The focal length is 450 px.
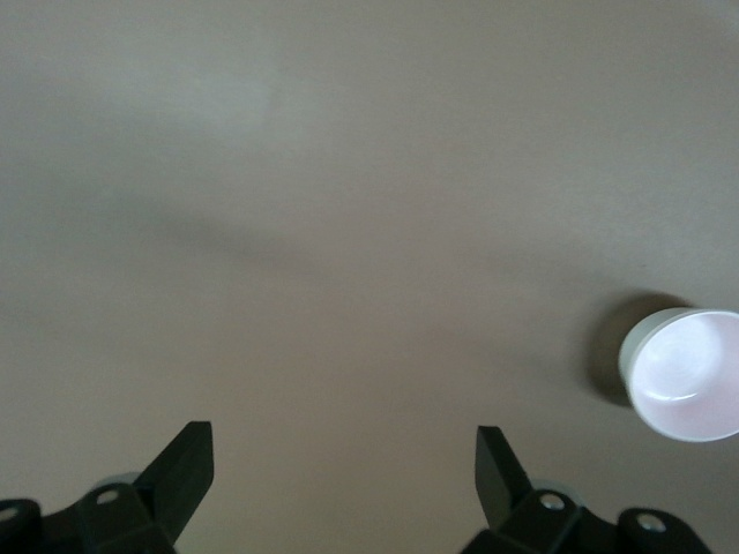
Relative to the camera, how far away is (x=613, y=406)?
0.438 meters

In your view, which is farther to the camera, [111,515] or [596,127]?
[596,127]

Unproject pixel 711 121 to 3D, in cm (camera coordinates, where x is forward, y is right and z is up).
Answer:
(37.6, 28.7, 13.6)

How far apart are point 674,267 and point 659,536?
0.384 m

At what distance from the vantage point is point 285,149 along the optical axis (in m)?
0.418

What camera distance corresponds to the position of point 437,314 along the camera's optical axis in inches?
17.21

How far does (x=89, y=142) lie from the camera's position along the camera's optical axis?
436 millimetres

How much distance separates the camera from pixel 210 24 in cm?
40.1

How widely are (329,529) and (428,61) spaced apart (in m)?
0.495

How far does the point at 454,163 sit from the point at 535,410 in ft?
0.841

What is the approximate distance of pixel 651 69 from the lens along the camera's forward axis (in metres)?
0.373

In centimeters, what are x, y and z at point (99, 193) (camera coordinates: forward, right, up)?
(44.6, -27.4, 8.9)

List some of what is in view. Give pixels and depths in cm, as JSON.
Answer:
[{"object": "white bowl", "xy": [687, 374], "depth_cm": 41.1}]

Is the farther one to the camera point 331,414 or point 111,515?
point 331,414

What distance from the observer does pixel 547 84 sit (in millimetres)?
383

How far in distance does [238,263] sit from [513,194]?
27.2 centimetres

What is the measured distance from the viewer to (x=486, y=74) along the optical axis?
387 mm

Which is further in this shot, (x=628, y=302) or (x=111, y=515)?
(x=628, y=302)
